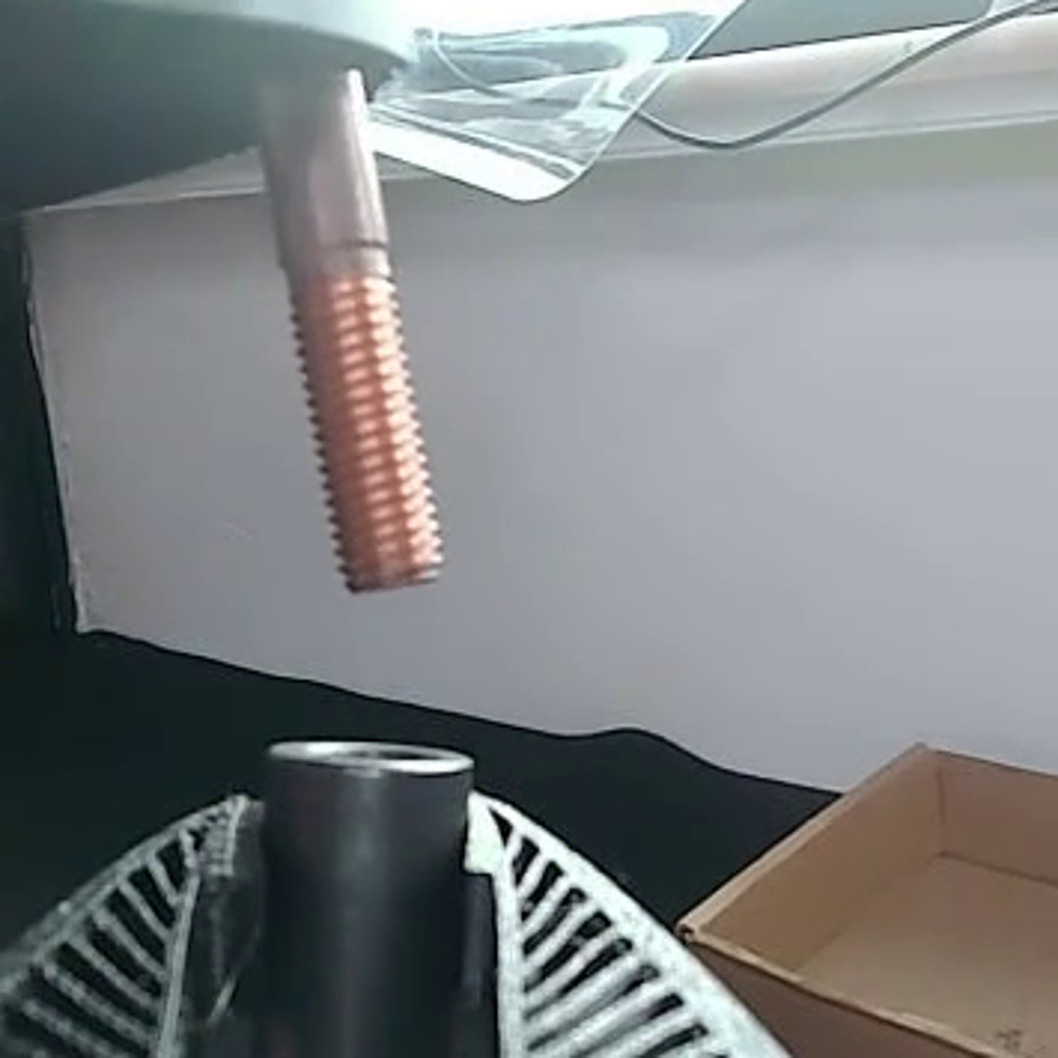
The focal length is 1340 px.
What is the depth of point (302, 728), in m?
0.625
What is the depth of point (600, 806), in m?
0.527
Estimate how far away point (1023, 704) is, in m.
0.469
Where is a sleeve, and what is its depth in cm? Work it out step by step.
Location: (368, 937)
Opposite edges: (258, 953), (463, 965)
Apparent size = √((463 − 258)² + (965 − 953)²) = 205 px
Real size ≈ 2.0 cm
Distance = focal length × real size ÷ apparent size = 1340 × 2.0 ÷ 205 = 13.1 cm
